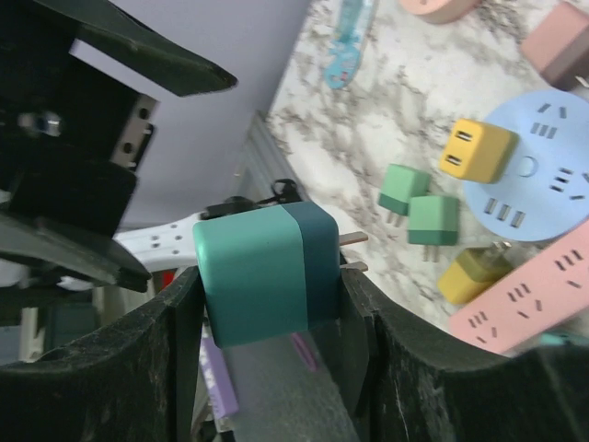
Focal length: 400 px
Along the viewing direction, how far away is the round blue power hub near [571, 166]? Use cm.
26.0 centimeters

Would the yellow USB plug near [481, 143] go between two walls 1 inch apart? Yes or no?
no

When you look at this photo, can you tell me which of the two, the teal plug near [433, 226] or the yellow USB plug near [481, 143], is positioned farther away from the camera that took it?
the teal plug

